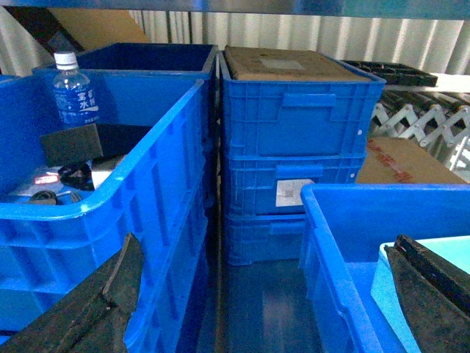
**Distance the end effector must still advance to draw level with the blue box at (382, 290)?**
Close to 235 mm.

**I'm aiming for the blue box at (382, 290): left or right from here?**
Right, I think.

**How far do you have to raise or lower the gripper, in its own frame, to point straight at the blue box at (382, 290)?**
The gripper should go 307 mm down.

